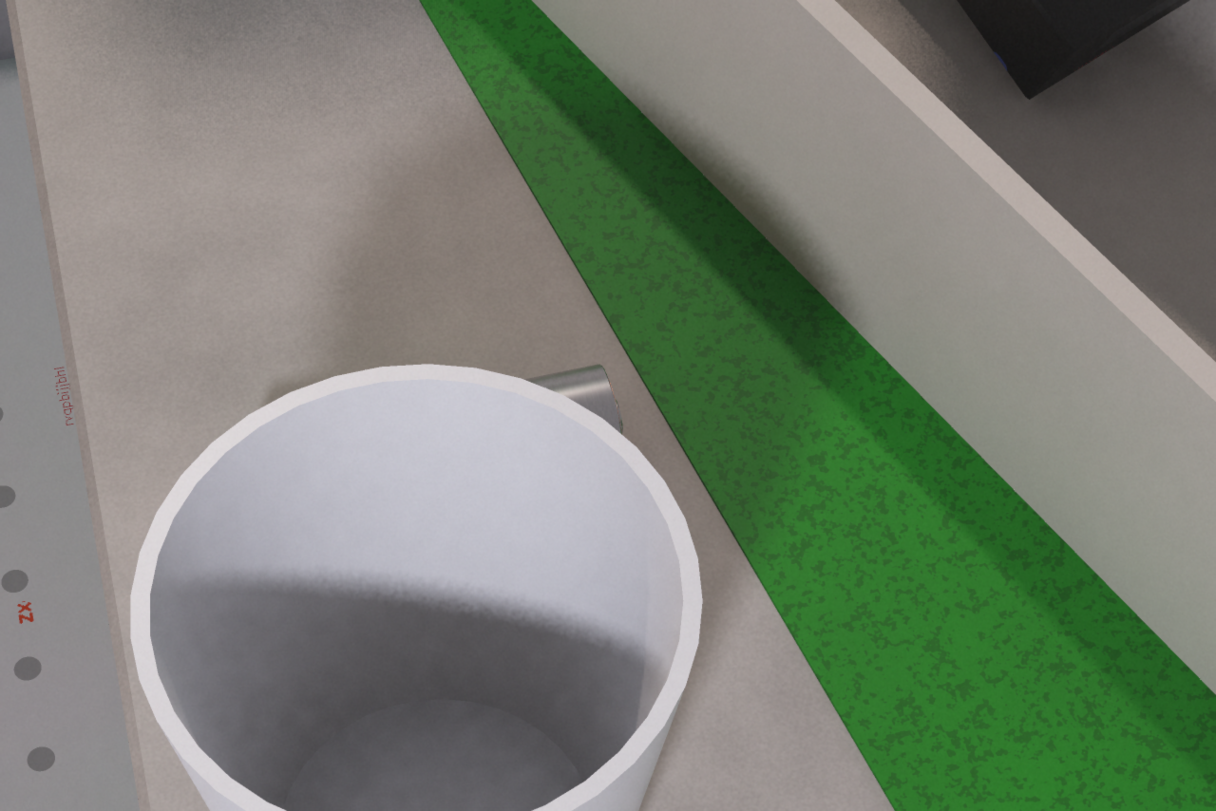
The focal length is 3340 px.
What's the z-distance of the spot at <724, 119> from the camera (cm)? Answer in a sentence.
The range from the camera to the spot at <724, 119> is 65.6 cm.
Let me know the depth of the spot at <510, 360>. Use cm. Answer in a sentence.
The range from the camera to the spot at <510, 360> is 65.3 cm.
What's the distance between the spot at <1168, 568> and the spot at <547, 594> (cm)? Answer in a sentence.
A straight line from the spot at <1168, 568> to the spot at <547, 594> would be 11.4 cm long.
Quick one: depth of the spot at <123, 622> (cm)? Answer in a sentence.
Judging by eye, the spot at <123, 622> is 61.9 cm from the camera.
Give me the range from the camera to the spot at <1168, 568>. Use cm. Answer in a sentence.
The distance between the lens and the spot at <1168, 568> is 60.0 cm.
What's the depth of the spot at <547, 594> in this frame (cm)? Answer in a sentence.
The distance between the lens and the spot at <547, 594> is 57.5 cm.
